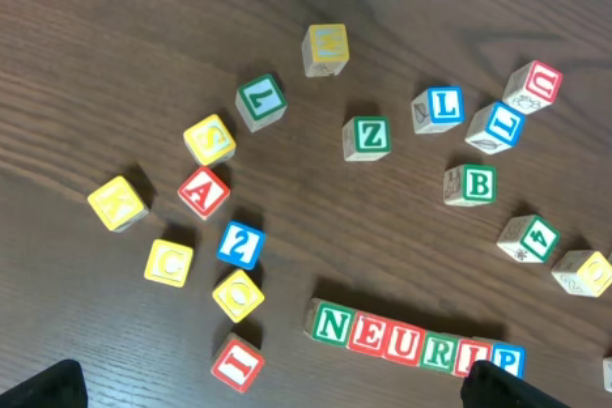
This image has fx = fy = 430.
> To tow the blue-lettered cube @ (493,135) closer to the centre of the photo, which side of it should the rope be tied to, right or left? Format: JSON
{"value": "left"}
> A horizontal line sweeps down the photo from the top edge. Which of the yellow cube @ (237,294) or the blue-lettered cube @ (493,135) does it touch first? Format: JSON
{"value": "the blue-lettered cube"}
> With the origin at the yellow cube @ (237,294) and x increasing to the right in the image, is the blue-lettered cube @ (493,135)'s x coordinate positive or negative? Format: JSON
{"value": "positive"}
